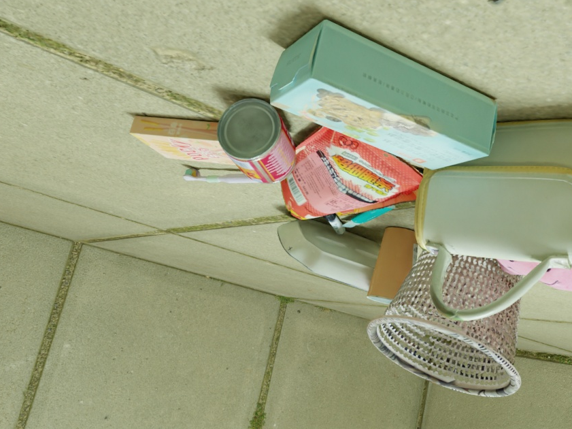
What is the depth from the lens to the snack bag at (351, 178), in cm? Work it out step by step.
Opposite edges: (281, 181), (421, 181)
True size parallel to the image plane: about 15.8 cm
Apparent size = 421 - 281 = 140 px
Focal length: about 620 px
Depth = focal length * true size / apparent size = 620 * 15.8 / 140 = 70.0 cm
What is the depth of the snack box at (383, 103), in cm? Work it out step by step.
Opposite edges: (280, 56), (492, 145)
True size parallel to the image plane: about 18.6 cm
Apparent size = sqrt((492 - 280)^2 + (145 - 56)^2) = 230 px
Depth = focal length * true size / apparent size = 620 * 18.6 / 230 = 50.1 cm
